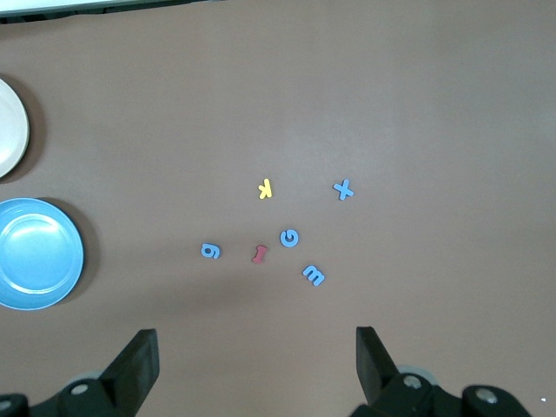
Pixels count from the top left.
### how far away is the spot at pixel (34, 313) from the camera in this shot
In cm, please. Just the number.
61.2

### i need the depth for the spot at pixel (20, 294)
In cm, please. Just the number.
59.5

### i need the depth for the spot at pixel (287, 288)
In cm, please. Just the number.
61.5

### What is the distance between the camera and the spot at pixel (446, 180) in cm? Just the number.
60.6

